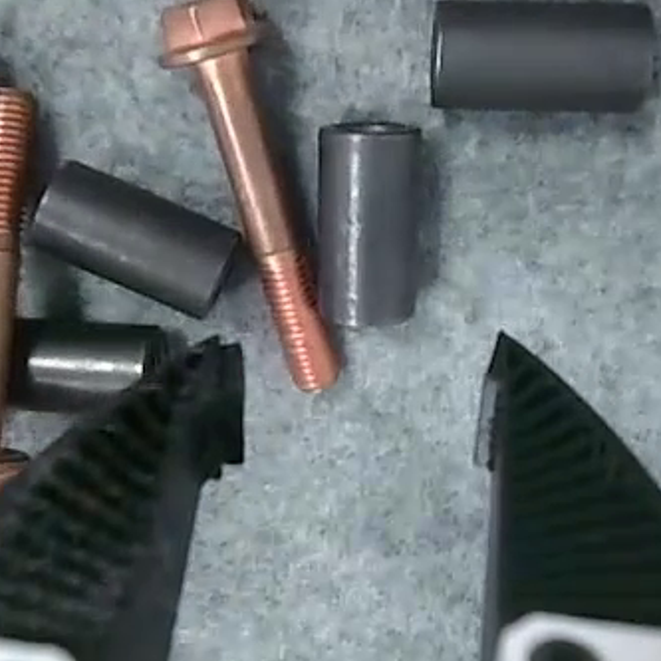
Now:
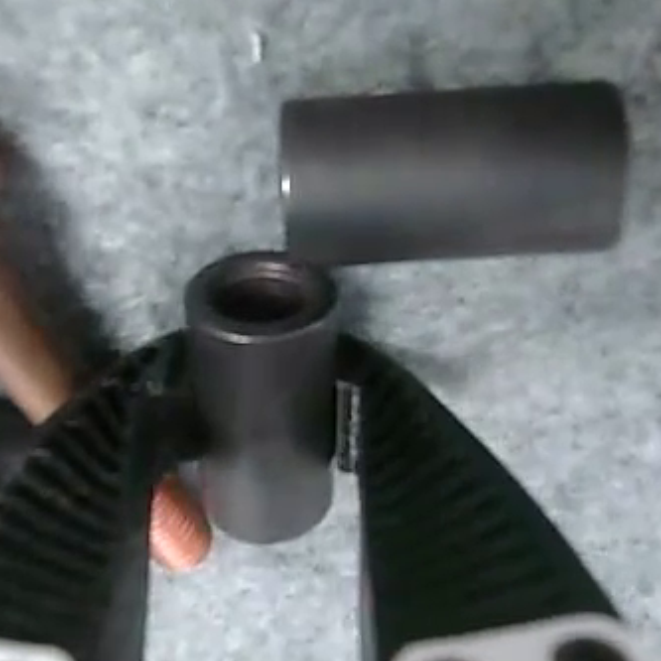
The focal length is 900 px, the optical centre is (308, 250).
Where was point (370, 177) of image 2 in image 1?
[489, 38]
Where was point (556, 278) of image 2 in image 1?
[607, 169]
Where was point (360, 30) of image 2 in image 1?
out of view
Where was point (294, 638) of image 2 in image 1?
[373, 515]
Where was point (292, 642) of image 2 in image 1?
[371, 520]
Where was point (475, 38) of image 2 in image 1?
out of view
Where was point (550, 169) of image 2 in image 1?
[603, 40]
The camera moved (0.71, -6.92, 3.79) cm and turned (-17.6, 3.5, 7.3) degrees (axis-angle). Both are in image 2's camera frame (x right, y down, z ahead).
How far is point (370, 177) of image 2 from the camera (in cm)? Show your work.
In image 1: (489, 38)
Lens distortion: small
Without the rotation = (489, 38) rotated by (17.6, -3.5, -7.3) degrees = (402, -305)
Parallax in y = -305 − 177 = -482 px
Pixels from centre = -305 − 250 = -555 px
Depth = (focal length × move down − pixels from centre × move ahead) / parallax = (900 × (-6.92) − (-555) × 3.79) / (-482) = (-6228 − (-2103.45)) / (-482) = -4124.55 / (-482) = 8.6 cm
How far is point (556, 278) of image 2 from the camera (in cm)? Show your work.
In image 1: (607, 169)
Lens distortion: small
Without the rotation = (607, 169) rotated by (17.6, -3.5, -7.3) degrees = (538, -160)
Parallax in y = -160 − 278 = -438 px
Pixels from centre = -160 − 250 = -410 px
Depth = (focal length × move down − pixels from centre × move ahead) / parallax = (900 × (-6.92) − (-410) × 3.79) / (-438) = (-6228 − (-1553.9)) / (-438) = -4674.1 / (-438) = 10.7 cm
